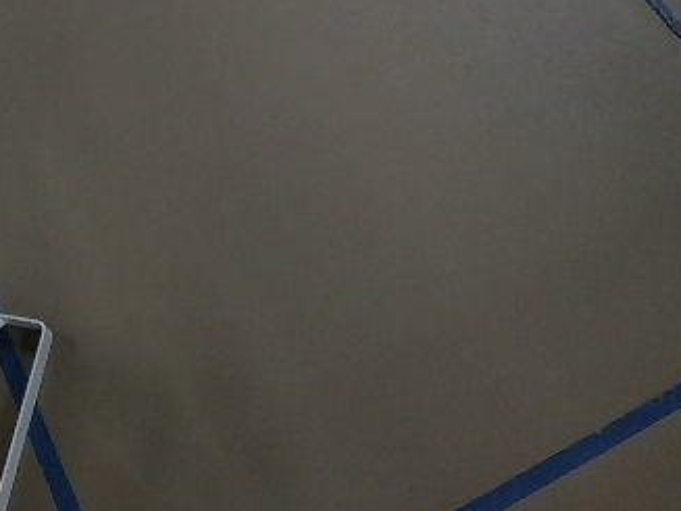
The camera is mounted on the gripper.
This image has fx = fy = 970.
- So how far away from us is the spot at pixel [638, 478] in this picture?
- 46.5 cm
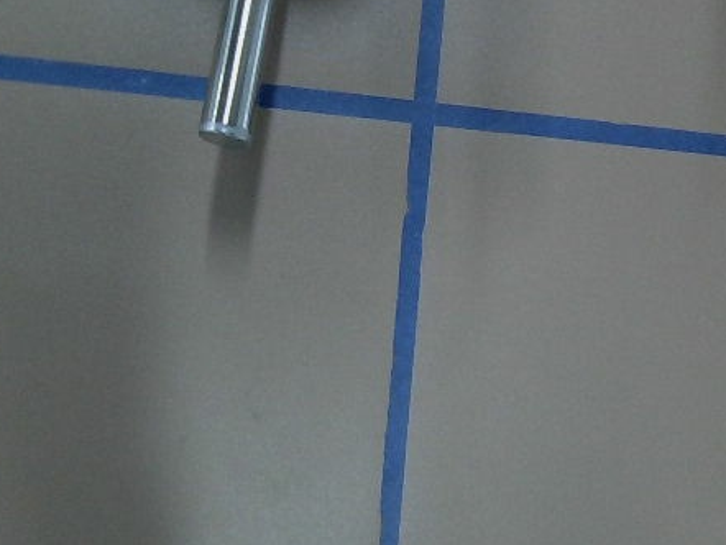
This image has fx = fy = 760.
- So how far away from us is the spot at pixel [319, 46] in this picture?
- 32.9 cm
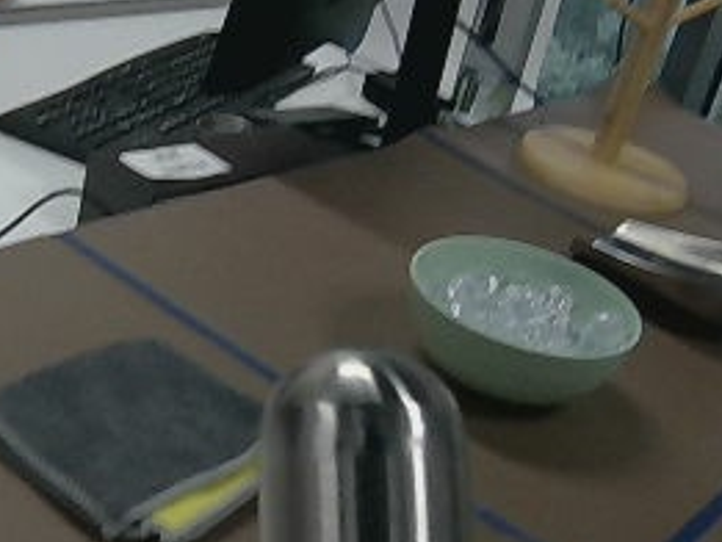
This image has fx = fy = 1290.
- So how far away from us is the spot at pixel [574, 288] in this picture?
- 69.9 cm
